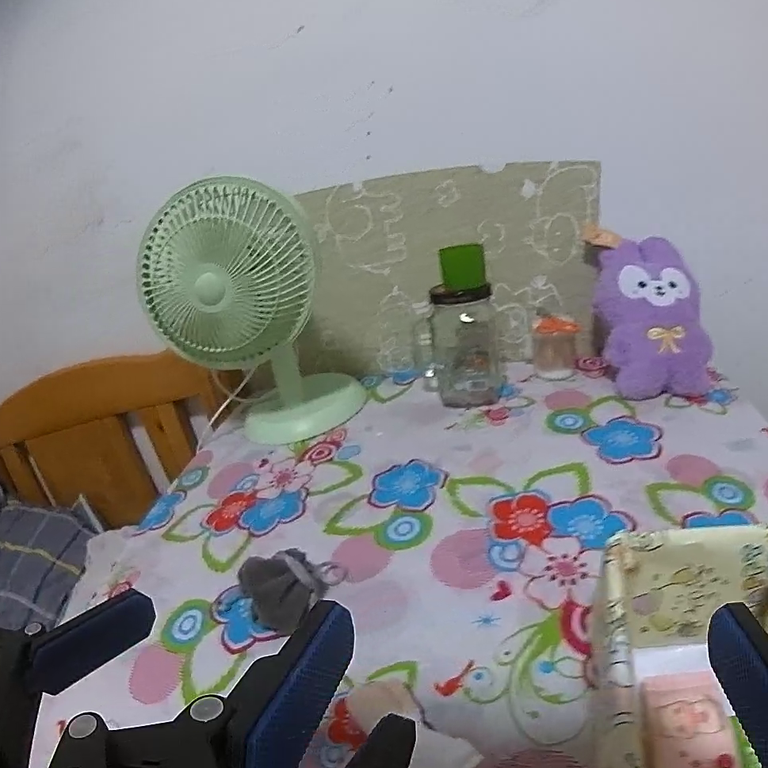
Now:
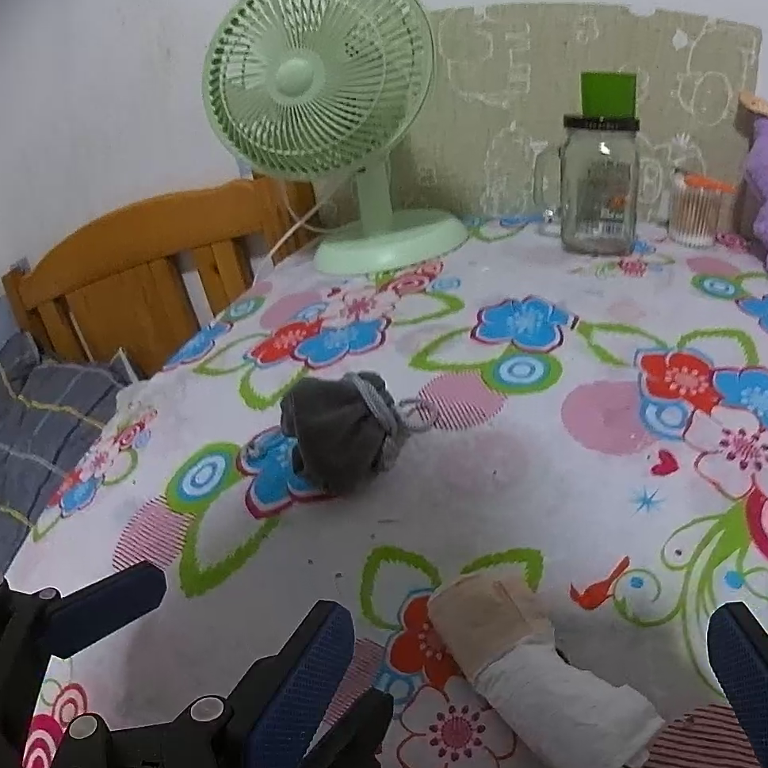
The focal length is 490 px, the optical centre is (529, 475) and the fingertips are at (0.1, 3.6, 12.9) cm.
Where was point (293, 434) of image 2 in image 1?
[249, 596]
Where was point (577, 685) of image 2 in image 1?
[430, 739]
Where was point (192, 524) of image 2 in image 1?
[186, 660]
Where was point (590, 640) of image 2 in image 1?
[447, 714]
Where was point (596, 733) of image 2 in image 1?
[441, 765]
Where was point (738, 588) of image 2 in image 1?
[549, 672]
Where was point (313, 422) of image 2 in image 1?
[261, 588]
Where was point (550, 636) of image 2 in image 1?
[421, 713]
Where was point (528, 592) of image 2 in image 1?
[407, 689]
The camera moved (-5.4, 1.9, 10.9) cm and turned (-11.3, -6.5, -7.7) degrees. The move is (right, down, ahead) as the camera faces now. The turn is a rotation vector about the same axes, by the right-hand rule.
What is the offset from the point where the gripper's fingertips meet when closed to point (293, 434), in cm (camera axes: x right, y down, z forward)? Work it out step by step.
Same point in image 1: (249, 596)
Lens distortion: too large to triangulate
Depth ≈ 21.3 cm
Right of the camera ≈ -11.2 cm
Down from the camera ≈ -1.9 cm
From the fingertips = (right, down, depth) - fingertips = (-11.2, -1.9, 21.3) - (0.1, 3.6, 12.9) = (-11.3, -5.5, 8.4) cm
Between the fingers? no
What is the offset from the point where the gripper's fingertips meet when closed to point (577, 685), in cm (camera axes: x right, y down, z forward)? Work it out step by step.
Same point in image 1: (430, 739)
Lens distortion: too large to triangulate
Depth ≈ 14.1 cm
Right of the camera ≈ 1.5 cm
Down from the camera ≈ 6.5 cm
From the fingertips = (right, down, depth) - fingertips = (1.5, 6.5, 14.1) - (0.1, 3.6, 12.9) = (1.4, 2.9, 1.2) cm
Between the fingers? no
